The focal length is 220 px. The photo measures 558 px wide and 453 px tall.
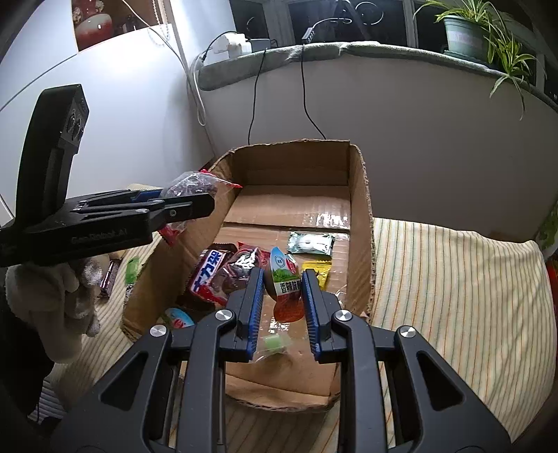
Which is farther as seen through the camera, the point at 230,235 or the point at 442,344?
the point at 230,235

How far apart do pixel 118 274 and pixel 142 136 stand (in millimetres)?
397

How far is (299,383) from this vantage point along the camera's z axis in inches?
4.84

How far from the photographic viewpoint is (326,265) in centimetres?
19.2

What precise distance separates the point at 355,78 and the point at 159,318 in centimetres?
51.2

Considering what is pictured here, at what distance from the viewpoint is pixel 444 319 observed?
0.131m

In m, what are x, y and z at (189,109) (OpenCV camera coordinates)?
(-0.287, -0.346, 0.568)

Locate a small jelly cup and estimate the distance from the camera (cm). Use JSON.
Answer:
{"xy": [284, 279], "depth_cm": 10.8}

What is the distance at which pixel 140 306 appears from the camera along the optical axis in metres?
0.142

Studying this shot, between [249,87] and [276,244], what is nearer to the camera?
[276,244]

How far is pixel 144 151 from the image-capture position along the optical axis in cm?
47.9

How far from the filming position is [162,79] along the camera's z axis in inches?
17.59

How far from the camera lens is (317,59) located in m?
0.362

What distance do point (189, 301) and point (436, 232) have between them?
0.261 metres

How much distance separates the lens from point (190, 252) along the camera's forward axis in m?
0.210

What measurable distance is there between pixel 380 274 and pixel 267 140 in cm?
48.6

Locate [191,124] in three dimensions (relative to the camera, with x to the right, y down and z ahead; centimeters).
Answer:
(-28.3, -30.2, 59.4)

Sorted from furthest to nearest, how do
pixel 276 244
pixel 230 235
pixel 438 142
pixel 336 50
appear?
pixel 438 142 → pixel 336 50 → pixel 230 235 → pixel 276 244
